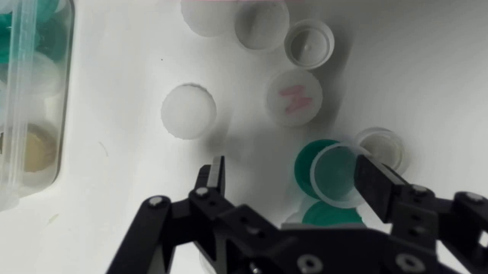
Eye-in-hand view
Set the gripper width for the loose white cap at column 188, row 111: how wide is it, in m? About 0.040 m across.
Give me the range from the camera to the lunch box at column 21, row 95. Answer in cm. Maybe 17.4 cm.
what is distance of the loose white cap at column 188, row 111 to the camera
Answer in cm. 18.8 cm or so.
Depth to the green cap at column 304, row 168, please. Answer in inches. Approximately 7.0 in.
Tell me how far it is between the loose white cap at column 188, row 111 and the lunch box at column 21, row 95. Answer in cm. About 11.0 cm.
